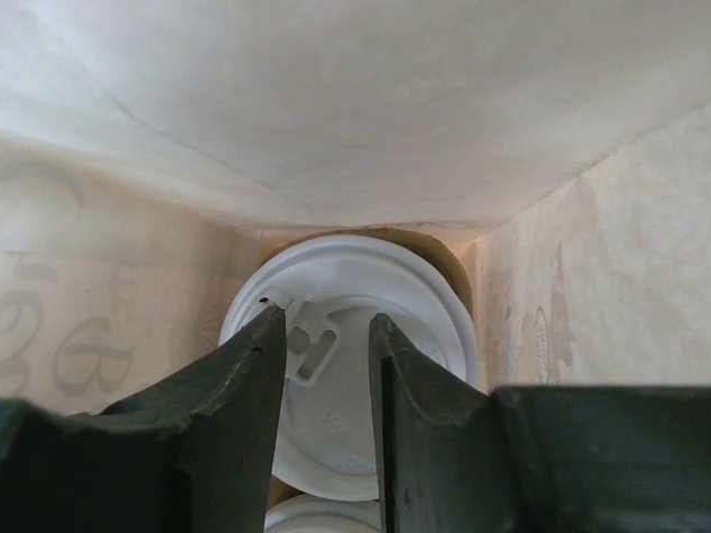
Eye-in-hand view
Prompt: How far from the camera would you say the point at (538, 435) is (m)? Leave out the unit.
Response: 0.033

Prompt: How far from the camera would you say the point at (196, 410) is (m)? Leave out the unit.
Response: 0.073

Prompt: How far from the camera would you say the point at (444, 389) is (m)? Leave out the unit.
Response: 0.086

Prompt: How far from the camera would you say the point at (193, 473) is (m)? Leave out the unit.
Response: 0.066

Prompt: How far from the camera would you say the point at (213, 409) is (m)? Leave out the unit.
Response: 0.076

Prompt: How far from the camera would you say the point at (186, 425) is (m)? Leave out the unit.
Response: 0.064

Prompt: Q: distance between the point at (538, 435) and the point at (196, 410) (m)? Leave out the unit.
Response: 0.056

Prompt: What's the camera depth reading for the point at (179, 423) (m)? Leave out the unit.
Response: 0.064

